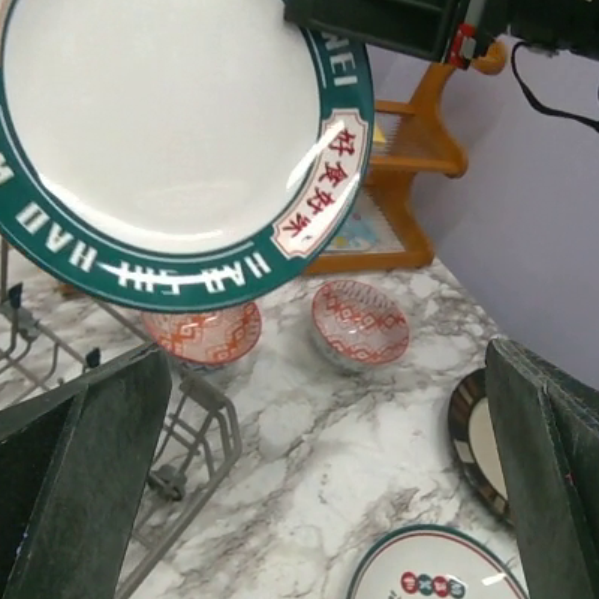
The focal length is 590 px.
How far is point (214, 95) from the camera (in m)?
0.291
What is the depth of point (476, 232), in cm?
90.3
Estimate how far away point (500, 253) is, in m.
0.879
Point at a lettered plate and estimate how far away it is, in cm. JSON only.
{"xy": [163, 141], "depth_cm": 27.9}
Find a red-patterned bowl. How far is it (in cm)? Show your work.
Pixel: (360, 328)
Opposite edges: (313, 325), (408, 325)
Size in the image = 408 - 313 = 95 px
True size ~ 11.1 cm
Depth = focal length * true size / size in the image = 590 * 11.1 / 95 = 68.9 cm
